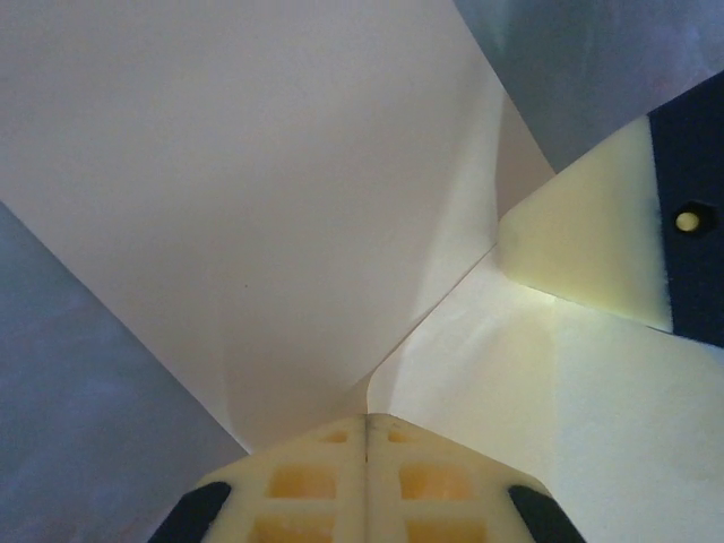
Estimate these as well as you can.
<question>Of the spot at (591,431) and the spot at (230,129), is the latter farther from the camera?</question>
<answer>No.</answer>
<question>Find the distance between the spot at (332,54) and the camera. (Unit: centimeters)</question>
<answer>9.6 cm.</answer>
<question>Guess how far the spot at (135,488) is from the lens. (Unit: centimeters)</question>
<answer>8.2 cm.</answer>
